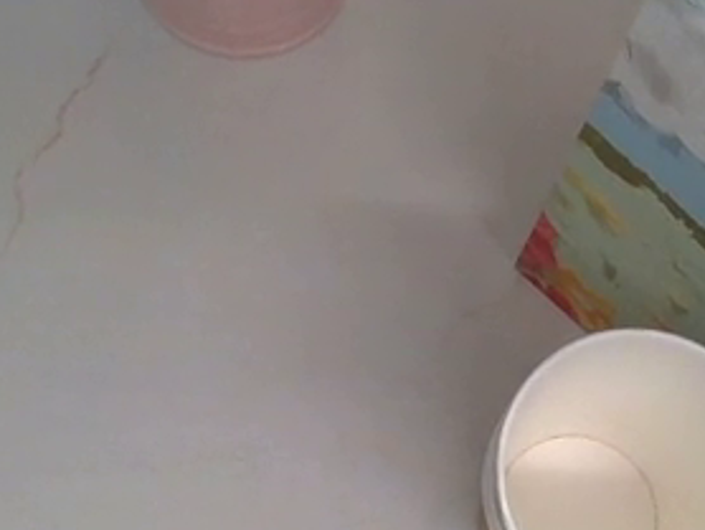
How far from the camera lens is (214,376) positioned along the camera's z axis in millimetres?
403

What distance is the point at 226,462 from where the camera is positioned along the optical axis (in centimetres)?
38.9

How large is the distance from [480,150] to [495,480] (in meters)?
0.21

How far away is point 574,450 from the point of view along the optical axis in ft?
1.19

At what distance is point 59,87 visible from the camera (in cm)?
44.9

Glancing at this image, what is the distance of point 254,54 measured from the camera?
0.46 metres

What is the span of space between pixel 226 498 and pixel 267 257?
0.330 feet

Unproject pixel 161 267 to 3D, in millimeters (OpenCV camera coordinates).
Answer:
(-76, 2, 419)

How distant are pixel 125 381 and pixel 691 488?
0.22m

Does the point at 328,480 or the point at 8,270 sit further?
the point at 8,270

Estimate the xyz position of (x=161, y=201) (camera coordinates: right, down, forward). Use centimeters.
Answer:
(-7.8, -2.5, 43.1)

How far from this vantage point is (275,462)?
39.0cm

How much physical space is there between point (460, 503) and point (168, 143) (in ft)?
0.64

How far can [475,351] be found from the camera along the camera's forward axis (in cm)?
41.0

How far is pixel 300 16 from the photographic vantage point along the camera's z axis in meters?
0.45

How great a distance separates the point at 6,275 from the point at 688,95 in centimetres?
27.6

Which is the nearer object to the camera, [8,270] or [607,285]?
[607,285]

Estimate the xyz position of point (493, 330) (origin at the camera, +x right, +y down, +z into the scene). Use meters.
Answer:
(0.059, 0.028, 0.414)

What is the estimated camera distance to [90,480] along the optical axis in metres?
0.39

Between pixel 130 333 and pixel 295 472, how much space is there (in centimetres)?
8.6
